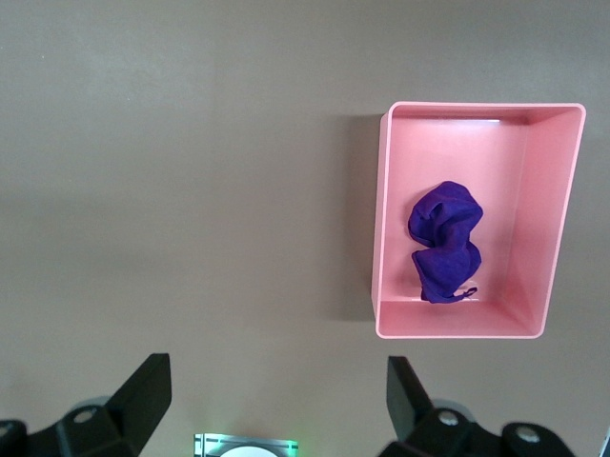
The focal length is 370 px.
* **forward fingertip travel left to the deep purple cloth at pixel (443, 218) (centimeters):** 38
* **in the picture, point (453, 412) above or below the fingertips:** below
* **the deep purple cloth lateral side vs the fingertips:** right
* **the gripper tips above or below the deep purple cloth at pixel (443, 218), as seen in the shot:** below
